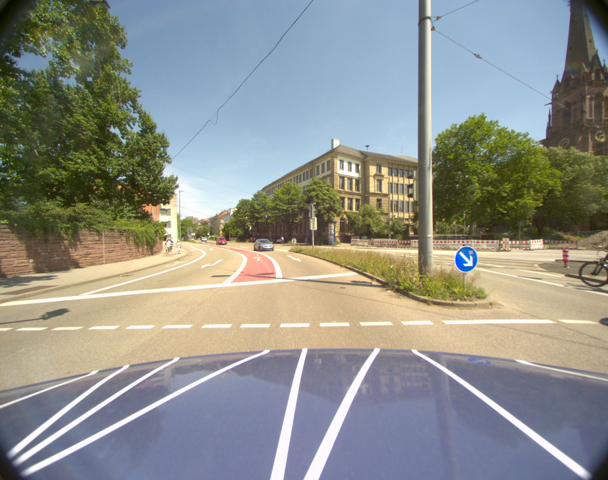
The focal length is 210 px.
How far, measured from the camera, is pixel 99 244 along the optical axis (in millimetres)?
13304

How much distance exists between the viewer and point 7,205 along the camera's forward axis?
2127 centimetres

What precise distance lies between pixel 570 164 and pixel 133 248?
57022 mm

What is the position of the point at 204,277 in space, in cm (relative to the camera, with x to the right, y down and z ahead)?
(-458, 161, 974)

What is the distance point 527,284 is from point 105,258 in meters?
21.2

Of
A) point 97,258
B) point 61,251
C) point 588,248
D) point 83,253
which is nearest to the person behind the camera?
point 61,251

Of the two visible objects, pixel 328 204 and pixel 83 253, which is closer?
pixel 83 253

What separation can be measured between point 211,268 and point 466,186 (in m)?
39.1

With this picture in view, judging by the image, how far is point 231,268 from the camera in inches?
496

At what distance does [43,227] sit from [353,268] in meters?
14.8

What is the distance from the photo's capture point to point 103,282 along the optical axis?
9.39 metres

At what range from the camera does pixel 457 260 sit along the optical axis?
4.70 meters

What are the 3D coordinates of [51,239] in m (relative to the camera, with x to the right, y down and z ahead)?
(-12.65, -0.15, 10.65)

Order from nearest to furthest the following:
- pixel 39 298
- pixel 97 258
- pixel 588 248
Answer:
pixel 39 298 → pixel 97 258 → pixel 588 248

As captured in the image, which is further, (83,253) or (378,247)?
(378,247)

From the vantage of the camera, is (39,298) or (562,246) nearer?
(39,298)

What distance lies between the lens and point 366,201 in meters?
49.9

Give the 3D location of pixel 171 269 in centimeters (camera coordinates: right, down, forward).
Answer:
(-801, 164, 1279)

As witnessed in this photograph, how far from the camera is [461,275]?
481 cm

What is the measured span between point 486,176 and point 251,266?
117ft

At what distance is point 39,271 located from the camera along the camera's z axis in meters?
10.1

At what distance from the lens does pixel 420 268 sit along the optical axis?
511 cm

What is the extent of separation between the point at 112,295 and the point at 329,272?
8.02 metres
